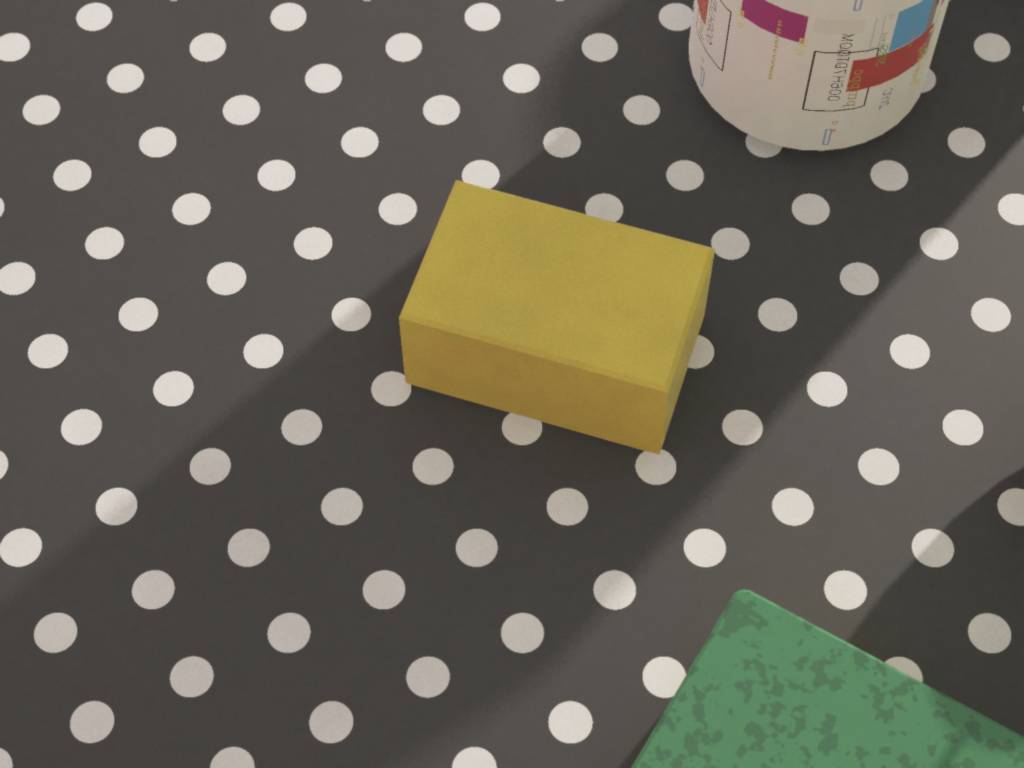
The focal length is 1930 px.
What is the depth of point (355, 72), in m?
0.537
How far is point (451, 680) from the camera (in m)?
0.449
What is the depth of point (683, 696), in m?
0.418
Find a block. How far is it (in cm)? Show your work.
Position in the image: (555, 315)
Endpoints: (417, 275), (691, 353)
Apparent size = sqrt((691 - 417)^2 + (353 - 275)^2) = 285 px
Physical size: about 6.9 cm
Distance = focal length * physical size / apparent size = 1930 * 6.9 / 285 = 46.7 cm
